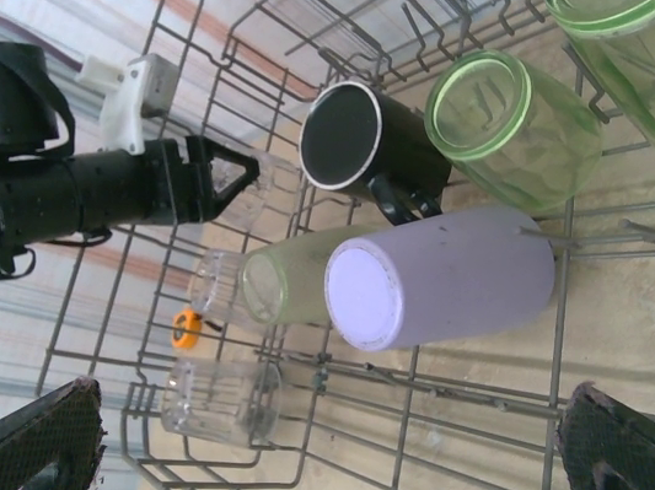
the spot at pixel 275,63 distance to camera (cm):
63.1
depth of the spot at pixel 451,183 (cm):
43.0
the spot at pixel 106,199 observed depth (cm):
33.9
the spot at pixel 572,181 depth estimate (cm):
28.3
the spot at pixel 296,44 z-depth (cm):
59.4
